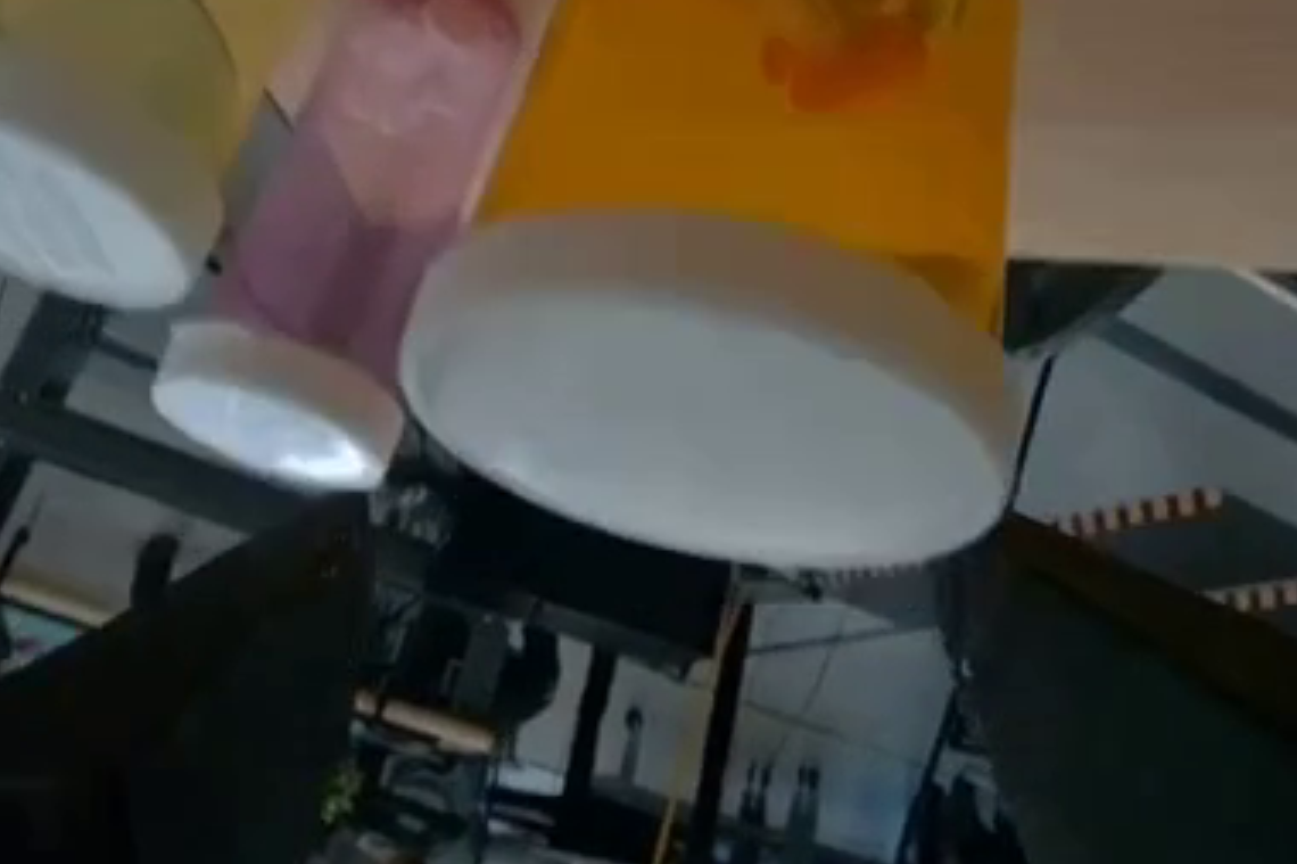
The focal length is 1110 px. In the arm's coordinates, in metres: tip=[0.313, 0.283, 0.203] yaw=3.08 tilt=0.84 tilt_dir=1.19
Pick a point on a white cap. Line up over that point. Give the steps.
White cap: pixel (697, 377)
Spot straight below the gripper: (820, 76)
Error right in the picture ≈ -0.002 m
Error up in the picture ≈ 0.045 m (measured parallel to the ground, though from here the point appears below the landing spot)
Picture right, in the arm's axes = (cos(yaw), sin(yaw)) = (cos(3.08), sin(3.08)) = (-0.998, 0.062)
Picture up, in the arm's axes = (-sin(yaw), cos(yaw)) = (-0.062, -0.998)
Move = error right × picture right + error up × picture up = -0.002 × (-0.998, 0.062) + 0.045 × (-0.062, -0.998) = (-0.001, -0.045) m
Target = tip + move = (0.313, 0.283) + (-0.001, -0.045) = (0.312, 0.238) m
Length of the move = √((-0.001)² + (-0.045)²) = 0.045 m
Already lined up (within 0.02 m)? 0.045 ≥ 0.02, so no
